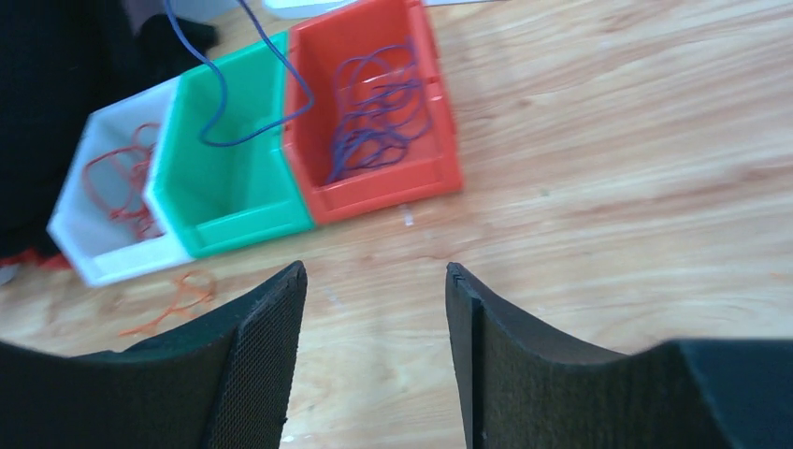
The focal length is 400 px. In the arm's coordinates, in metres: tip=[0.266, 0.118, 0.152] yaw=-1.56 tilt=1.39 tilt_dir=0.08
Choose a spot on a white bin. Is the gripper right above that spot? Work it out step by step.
White bin: pixel (103, 250)
Where the gripper would land: (460, 350)
Error right in the picture ≈ -0.333 m
Error up in the picture ≈ 0.109 m
Picture right, in the arm's axes = (cos(yaw), sin(yaw)) = (cos(-1.56), sin(-1.56)) = (0.011, -1.000)
Picture up, in the arm's axes = (-sin(yaw), cos(yaw)) = (1.000, 0.011)
Move = error right × picture right + error up × picture up = -0.333 × (0.011, -1.000) + 0.109 × (1.000, 0.011) = (0.105, 0.334) m
Goal = tip + move = (0.266, 0.118) + (0.105, 0.334) = (0.371, 0.452) m
Distance to move = √(0.105² + 0.334²) = 0.350 m
Lined up (within 0.02 m)? 0.350 ≥ 0.02, so no
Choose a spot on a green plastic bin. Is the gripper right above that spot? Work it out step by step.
Green plastic bin: pixel (223, 189)
Where the gripper would land: (460, 350)
Error right in the picture ≈ -0.218 m
Error up in the picture ≈ 0.165 m
Picture right, in the arm's axes = (cos(yaw), sin(yaw)) = (cos(-1.56), sin(-1.56)) = (0.011, -1.000)
Picture up, in the arm's axes = (-sin(yaw), cos(yaw)) = (1.000, 0.011)
Move = error right × picture right + error up × picture up = -0.218 × (0.011, -1.000) + 0.165 × (1.000, 0.011) = (0.163, 0.220) m
Goal = tip + move = (0.266, 0.118) + (0.163, 0.220) = (0.429, 0.338) m
Distance to move = √(0.163² + 0.220²) = 0.274 m
Lined up (within 0.02 m)? 0.274 ≥ 0.02, so no
